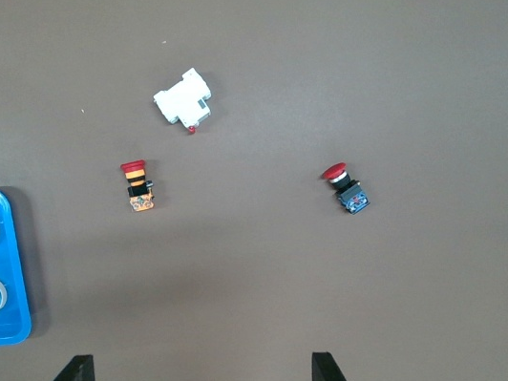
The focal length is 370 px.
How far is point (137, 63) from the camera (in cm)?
57.0
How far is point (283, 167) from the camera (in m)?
0.594
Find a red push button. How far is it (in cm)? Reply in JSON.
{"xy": [348, 187], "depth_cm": 57.7}
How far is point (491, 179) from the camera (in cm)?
59.4
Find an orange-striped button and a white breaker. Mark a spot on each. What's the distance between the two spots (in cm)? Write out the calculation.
Orange-striped button: pixel (138, 185), depth ~ 57.3 cm
White breaker: pixel (185, 98), depth ~ 54.6 cm
Offset in the image plane ~ 14.7 cm
Depth offset = 57.3 - 54.6 = 2.7 cm
Total distance = sqrt(offset in the image plane**2 + depth offset**2) = sqrt(14.7**2 + 2.7**2) = 14.9 cm
